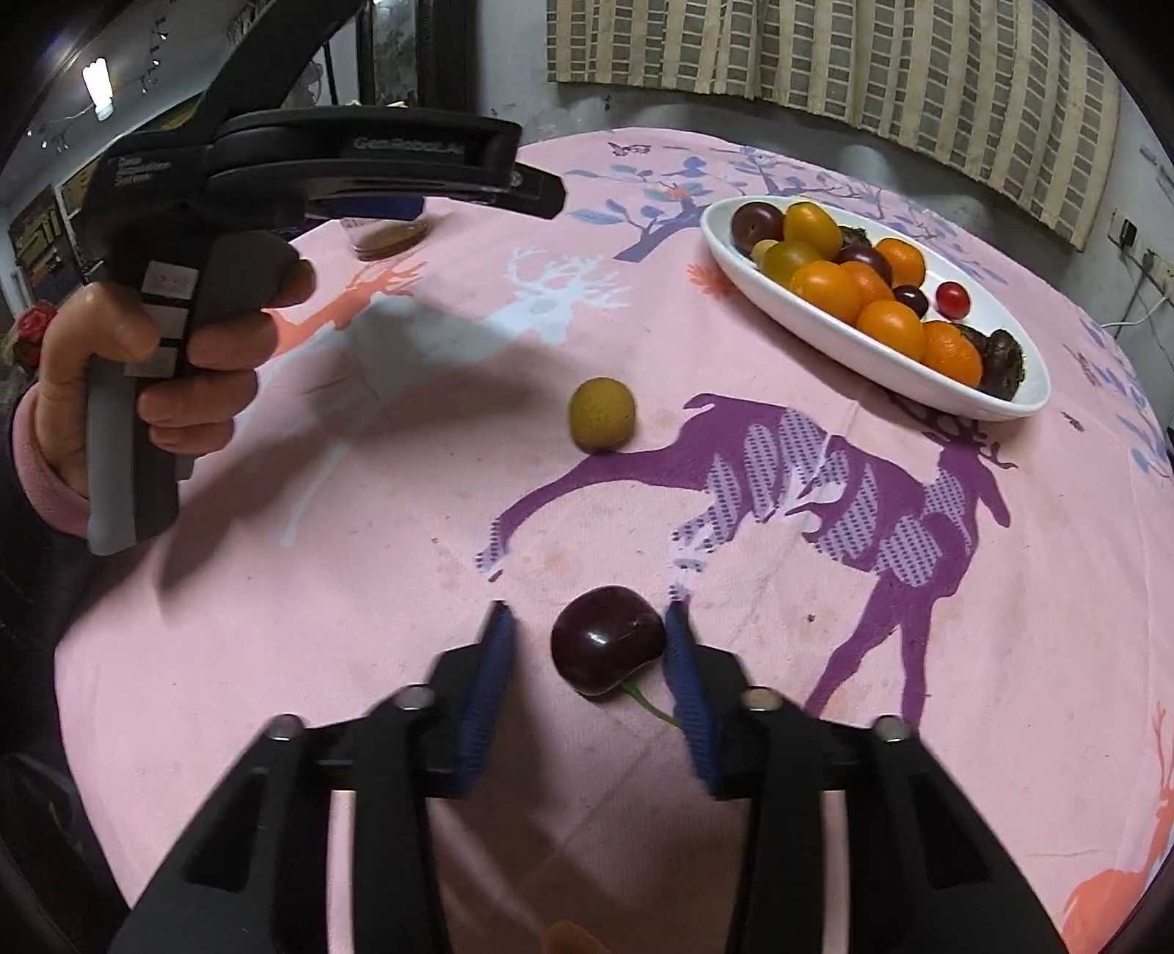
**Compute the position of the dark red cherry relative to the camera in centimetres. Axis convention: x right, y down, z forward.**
(0.4, 3.3, 10.4)

